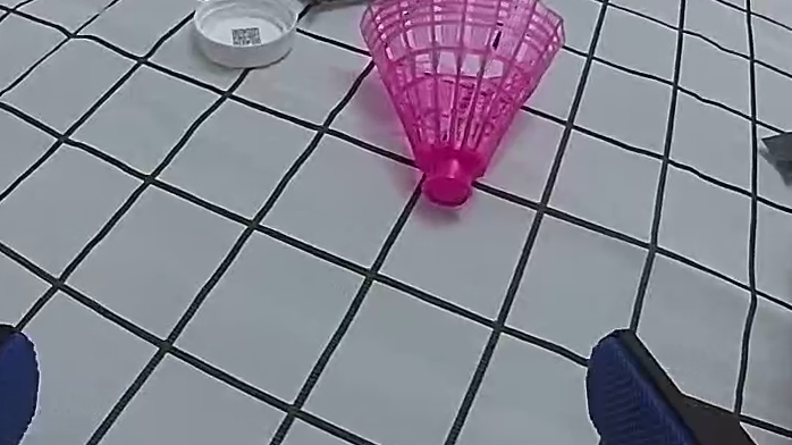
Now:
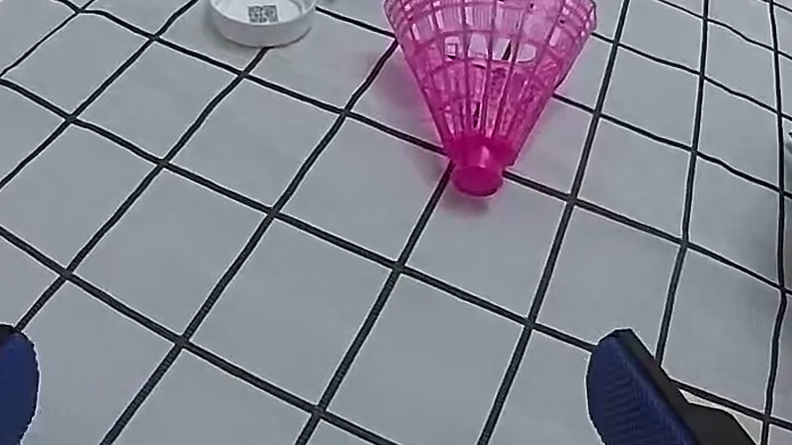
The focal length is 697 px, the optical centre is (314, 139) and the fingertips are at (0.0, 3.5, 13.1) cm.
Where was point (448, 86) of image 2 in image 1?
[420, 101]
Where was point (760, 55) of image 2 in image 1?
[736, 63]
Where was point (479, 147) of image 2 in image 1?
[448, 159]
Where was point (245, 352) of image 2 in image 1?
[225, 355]
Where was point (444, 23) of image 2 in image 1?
[414, 41]
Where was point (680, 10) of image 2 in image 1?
[655, 23]
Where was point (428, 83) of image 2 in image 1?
[401, 99]
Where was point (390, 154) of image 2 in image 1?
[366, 168]
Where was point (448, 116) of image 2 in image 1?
[420, 130]
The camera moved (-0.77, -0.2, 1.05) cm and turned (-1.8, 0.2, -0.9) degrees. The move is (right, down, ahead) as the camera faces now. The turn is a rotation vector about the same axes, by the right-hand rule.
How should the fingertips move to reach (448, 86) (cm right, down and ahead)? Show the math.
In image 1: (420, 101)
Lens distortion: small
Without the rotation = (420, 101) rotated by (1.8, -0.2, 0.9) degrees = (418, 81)
Parallax in x = 418 - 448 = -30 px
Pixels from centre = 418 - 314 = 104 px
Depth = (focal length · move right - pixels from centre · move ahead) / parallax = (697 · (-0.77) - 104 · 1.05) / (-30) = (-536.69 - 109.2) / (-30) = -645.89 / (-30) = 21.5 cm
Right of the camera = (x - centre x) · depth / focal length = (448 - 314) · 21.5 / 697 = 4.1 cm
Down from the camera = (y - centre y) · depth / focal length = (86 - 139) · 21.5 / 697 = -1.6 cm
Offset = (right, down, depth) - fingertips = (4.1, -1.6, 21.5) - (0.0, 3.5, 13.1) = (4.1, -5.1, 8.4) cm
Would closing now pinch that exact spot? no
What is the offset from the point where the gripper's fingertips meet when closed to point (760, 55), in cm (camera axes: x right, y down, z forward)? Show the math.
In image 1: (736, 63)
Lens distortion: too large to triangulate
Depth by eye ≈ 26.6 cm
Right of the camera ≈ 20.1 cm
Down from the camera ≈ -3.8 cm
Offset = (right, down, depth) - fingertips = (20.1, -3.8, 26.6) - (0.0, 3.5, 13.1) = (20.1, -7.3, 13.5) cm
Would closing now pinch that exact spot? no
